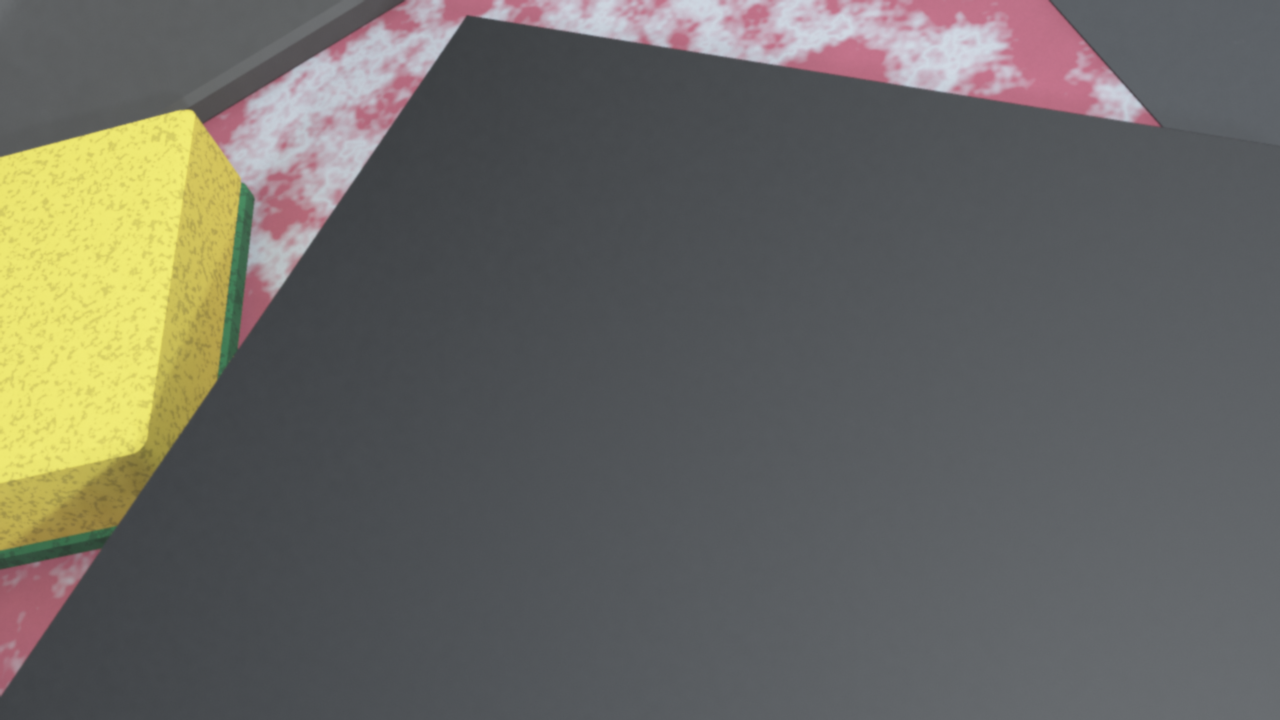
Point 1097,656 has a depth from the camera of 22.2 cm.
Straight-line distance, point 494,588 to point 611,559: 1.9 cm.
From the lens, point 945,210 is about 27.2 cm away.
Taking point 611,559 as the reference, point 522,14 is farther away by 15.1 cm.
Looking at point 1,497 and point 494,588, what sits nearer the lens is point 494,588.
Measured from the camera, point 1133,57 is 33.9 cm away.
